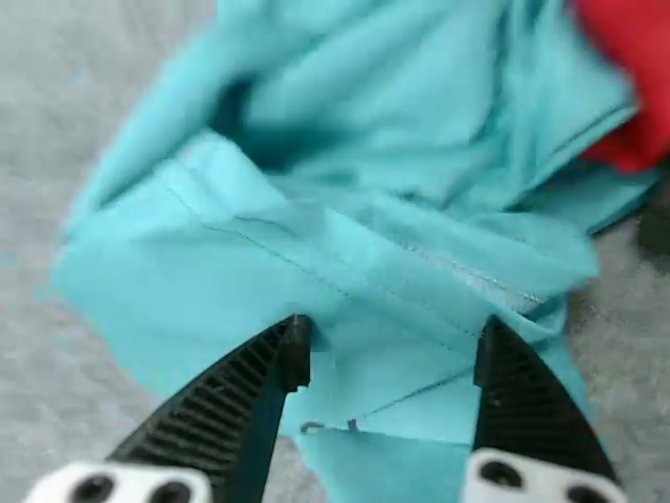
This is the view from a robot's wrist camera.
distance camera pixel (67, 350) roughly 174 mm
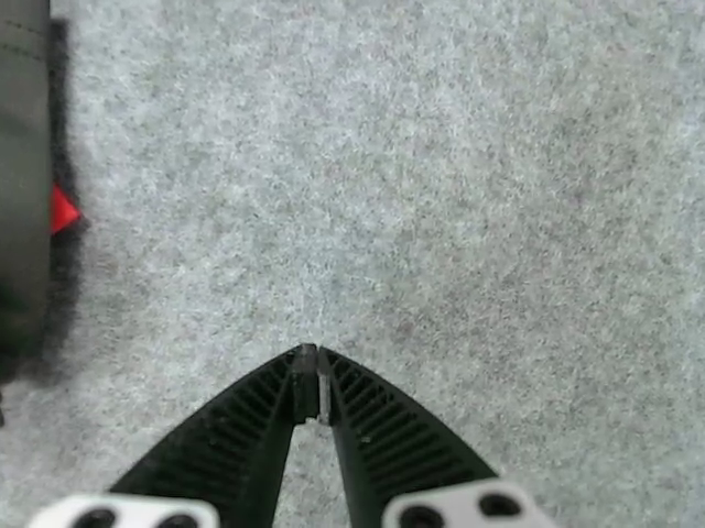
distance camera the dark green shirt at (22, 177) roughly 136 mm
